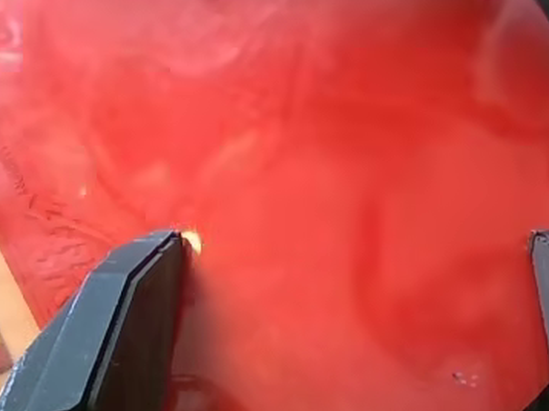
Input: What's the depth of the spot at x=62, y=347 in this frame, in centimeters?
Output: 8.5cm
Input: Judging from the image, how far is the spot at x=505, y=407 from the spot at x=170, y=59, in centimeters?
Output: 10.5cm
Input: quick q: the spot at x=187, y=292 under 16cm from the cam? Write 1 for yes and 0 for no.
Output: 1
